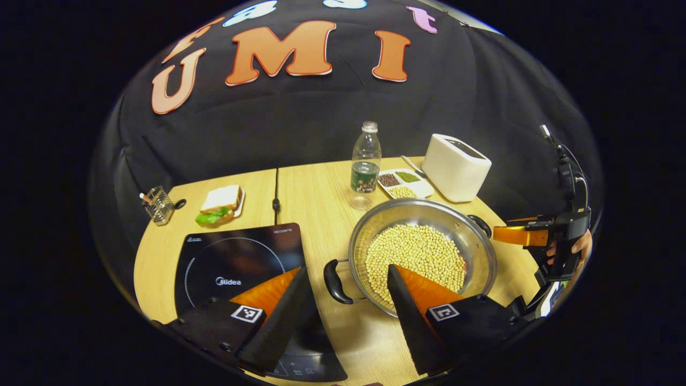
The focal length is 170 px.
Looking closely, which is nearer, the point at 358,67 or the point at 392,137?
the point at 358,67

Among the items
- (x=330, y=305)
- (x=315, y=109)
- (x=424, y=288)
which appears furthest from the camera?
(x=315, y=109)

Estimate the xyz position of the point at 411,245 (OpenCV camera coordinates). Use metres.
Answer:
(0.135, 0.114, 0.300)

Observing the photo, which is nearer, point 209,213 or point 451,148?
point 209,213

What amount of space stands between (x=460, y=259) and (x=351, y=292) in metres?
0.226

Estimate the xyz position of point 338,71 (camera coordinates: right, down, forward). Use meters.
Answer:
(-0.012, -0.429, 0.386)

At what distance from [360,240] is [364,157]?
18.3 centimetres

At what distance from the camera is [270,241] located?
27.5 cm

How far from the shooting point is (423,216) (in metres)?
0.330

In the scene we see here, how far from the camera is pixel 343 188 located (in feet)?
1.649

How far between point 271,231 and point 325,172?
32.9 cm

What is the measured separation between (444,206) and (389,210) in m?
0.123

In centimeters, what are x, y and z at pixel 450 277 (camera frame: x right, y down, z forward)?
(20.1, 17.6, 23.2)

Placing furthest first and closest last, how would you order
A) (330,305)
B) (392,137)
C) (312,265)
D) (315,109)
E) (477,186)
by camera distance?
(392,137) > (315,109) > (477,186) > (312,265) > (330,305)

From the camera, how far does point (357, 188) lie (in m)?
0.385

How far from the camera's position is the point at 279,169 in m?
0.576

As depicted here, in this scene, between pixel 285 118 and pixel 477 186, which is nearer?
pixel 477 186

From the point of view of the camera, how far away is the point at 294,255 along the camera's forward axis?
10.12 inches

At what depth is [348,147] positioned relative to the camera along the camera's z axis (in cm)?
59.5

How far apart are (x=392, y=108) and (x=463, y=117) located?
0.398 meters

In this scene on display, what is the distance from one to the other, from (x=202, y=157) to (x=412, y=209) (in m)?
0.724

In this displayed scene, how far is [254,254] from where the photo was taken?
0.803 ft

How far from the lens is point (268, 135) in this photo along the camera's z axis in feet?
1.669
